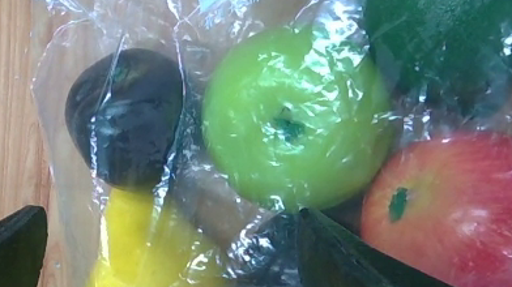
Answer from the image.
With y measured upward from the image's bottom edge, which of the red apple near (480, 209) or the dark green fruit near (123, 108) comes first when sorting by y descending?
the dark green fruit
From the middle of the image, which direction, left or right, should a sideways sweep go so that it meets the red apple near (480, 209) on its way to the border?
right
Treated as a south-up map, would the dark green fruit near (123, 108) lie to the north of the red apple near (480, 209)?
no
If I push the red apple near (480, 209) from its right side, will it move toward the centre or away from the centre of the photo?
toward the centre
